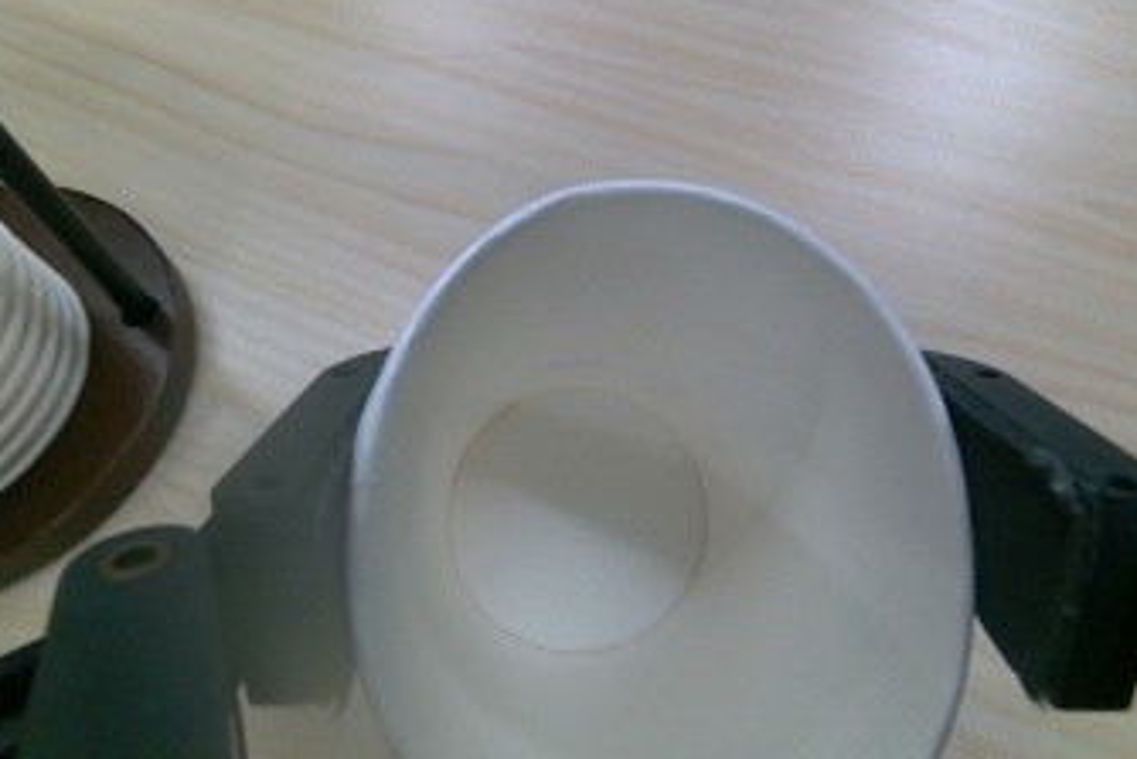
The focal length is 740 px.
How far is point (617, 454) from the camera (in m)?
0.141
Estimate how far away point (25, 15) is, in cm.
23.9
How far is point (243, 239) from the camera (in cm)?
19.8
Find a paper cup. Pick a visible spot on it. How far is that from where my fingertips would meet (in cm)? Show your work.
Where the fingertips would meet: pixel (646, 392), depth ≈ 11.2 cm
Paper cup: pixel (662, 525), depth ≈ 13.9 cm
Ahead = object depth − fingertip depth = 13.9 − 11.2 = 2.7 cm
Right of the fingertips ≈ 0.5 cm
Down from the fingertips ≈ 2.7 cm
Total distance = √(ahead² + right² + down²) = √(2.7² + 0.5² + 2.7²) = 3.9 cm
